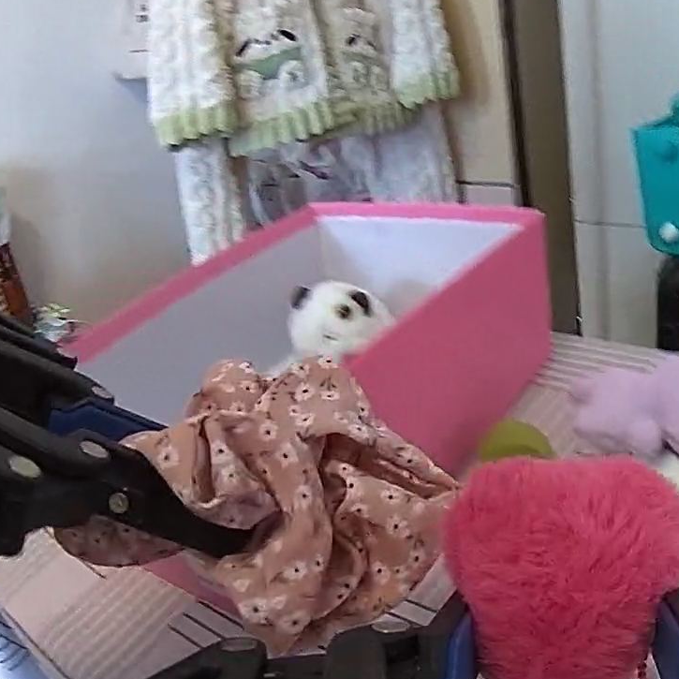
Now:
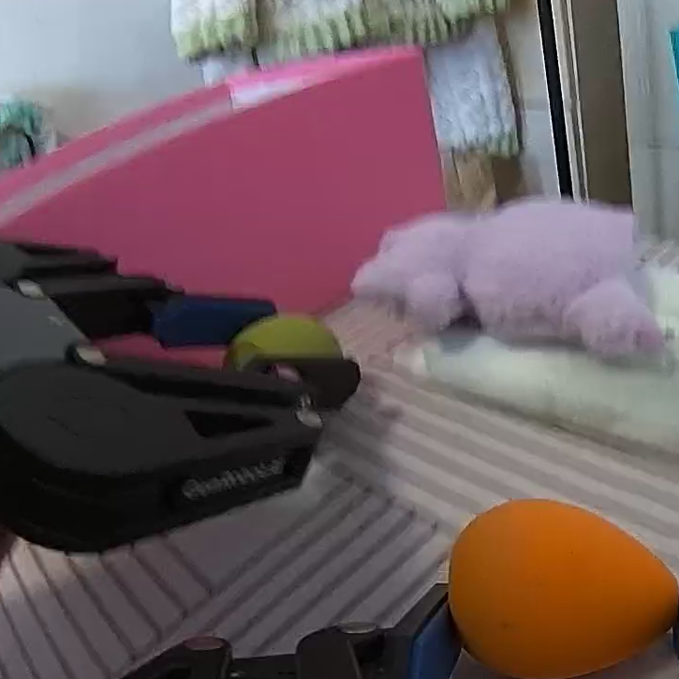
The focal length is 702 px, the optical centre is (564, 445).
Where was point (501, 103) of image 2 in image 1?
[446, 184]
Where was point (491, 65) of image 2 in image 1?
[437, 147]
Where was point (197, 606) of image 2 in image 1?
hidden
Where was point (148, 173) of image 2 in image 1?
[405, 337]
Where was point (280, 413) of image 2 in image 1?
hidden
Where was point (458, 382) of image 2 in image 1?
hidden
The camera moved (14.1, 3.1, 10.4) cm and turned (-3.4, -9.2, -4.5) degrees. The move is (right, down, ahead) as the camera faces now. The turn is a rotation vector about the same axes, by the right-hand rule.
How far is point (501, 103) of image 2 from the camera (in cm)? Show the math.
Match in image 1: (446, 184)
Lens distortion: too large to triangulate
Depth by eye ≈ 121.7 cm
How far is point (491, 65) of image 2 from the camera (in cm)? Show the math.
Match in image 1: (437, 147)
Lens distortion: too large to triangulate
Depth by eye ≈ 116.7 cm
